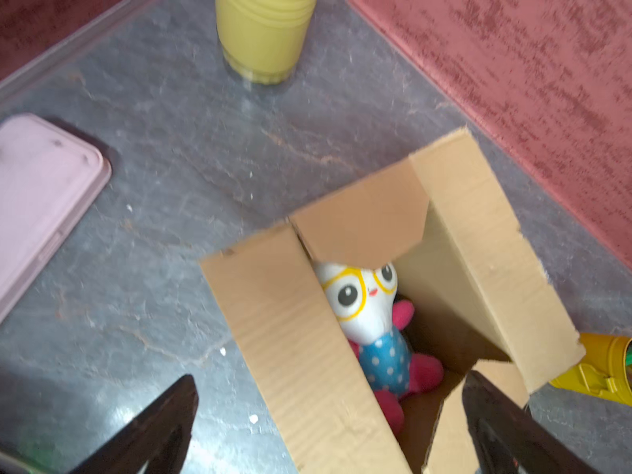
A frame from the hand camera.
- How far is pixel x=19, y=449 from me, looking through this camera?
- 258 millimeters
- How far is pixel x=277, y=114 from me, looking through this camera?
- 400 millimeters
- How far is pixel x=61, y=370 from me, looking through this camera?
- 276 millimeters
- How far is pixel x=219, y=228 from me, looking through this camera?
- 344 millimeters
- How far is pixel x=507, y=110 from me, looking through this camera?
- 495 millimeters
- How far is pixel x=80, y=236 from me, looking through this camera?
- 303 millimeters
